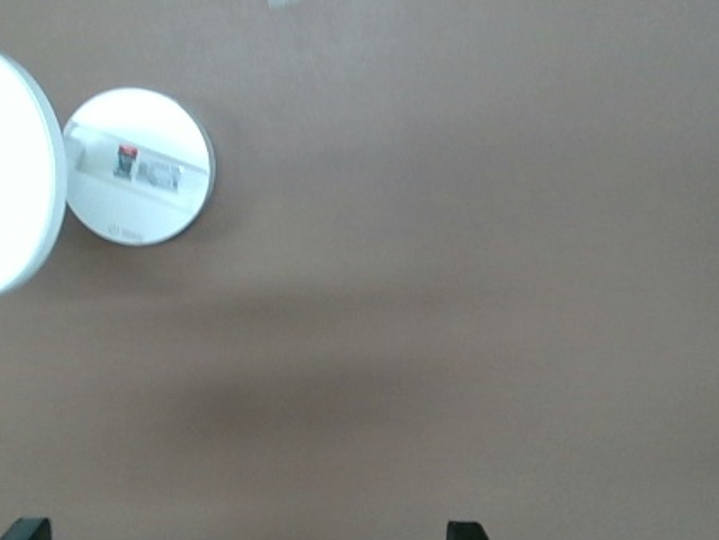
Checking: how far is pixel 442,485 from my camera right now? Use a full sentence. From the viewpoint of this photo, pixel 442,485 is 606 millimeters away.
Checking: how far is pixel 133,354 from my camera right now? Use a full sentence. From the viewpoint of this photo, pixel 133,354 is 555 millimeters away.
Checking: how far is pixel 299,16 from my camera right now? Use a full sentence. From the viewpoint of this photo, pixel 299,16 is 518 millimeters away.
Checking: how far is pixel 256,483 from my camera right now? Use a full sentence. From the viewpoint of this photo, pixel 256,483 is 588 millimeters away.
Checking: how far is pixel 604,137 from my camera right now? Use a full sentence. From the viewpoint of this photo, pixel 604,137 is 561 millimeters away.
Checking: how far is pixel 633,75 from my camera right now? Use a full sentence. From the viewpoint of this photo, pixel 633,75 is 554 millimeters away.
